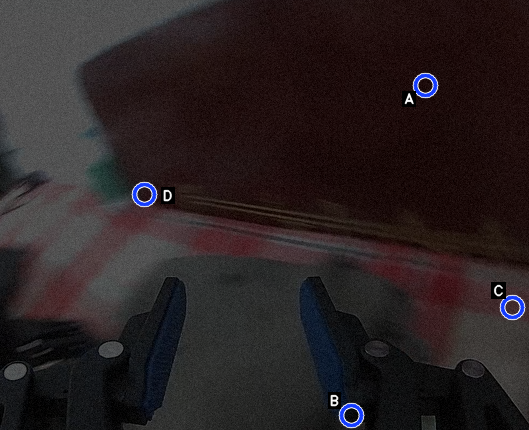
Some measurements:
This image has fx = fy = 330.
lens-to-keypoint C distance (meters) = 0.18
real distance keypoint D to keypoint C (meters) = 0.45
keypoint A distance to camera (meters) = 0.18
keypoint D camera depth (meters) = 0.46
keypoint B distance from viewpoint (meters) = 0.07
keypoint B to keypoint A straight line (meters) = 0.19
